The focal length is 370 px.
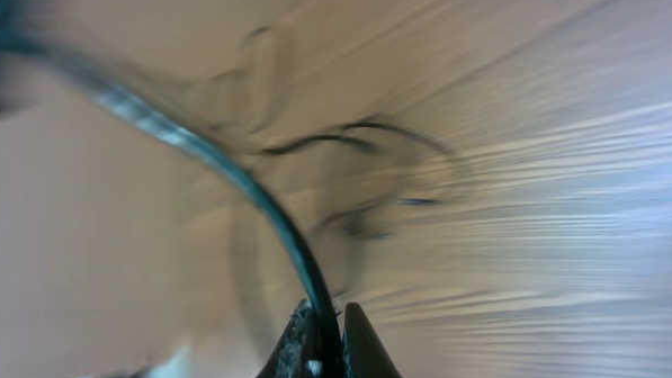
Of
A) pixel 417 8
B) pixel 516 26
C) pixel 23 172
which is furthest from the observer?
pixel 23 172

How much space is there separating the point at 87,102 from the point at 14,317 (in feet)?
1.62

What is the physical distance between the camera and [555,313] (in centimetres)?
35.8

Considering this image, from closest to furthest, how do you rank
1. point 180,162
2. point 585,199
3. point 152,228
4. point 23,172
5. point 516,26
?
point 585,199 → point 516,26 → point 23,172 → point 152,228 → point 180,162

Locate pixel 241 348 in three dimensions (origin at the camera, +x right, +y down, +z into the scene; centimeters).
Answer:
(-19.6, 33.0, 75.8)

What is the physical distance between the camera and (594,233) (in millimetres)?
340

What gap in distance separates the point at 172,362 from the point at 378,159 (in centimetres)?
78.9

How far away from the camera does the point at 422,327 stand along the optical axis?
1.517 ft

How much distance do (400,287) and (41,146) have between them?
842 mm

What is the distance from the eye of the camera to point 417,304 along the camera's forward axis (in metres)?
0.47

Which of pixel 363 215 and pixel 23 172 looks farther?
pixel 23 172

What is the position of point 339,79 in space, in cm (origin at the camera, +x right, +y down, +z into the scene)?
(0.6, -18.3, 60.7)

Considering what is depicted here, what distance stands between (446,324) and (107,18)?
0.86 metres

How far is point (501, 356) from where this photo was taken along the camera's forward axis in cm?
39.2

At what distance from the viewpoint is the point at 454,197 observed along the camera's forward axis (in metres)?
0.45

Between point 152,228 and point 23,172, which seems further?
point 152,228

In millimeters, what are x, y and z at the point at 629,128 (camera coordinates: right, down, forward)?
(268, -55, 326)

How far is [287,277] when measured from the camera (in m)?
0.67

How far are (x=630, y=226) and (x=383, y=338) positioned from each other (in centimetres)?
32.1

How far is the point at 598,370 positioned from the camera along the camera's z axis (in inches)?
13.02

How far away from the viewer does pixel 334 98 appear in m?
0.61

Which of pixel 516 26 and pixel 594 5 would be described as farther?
pixel 516 26

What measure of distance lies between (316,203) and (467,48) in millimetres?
329
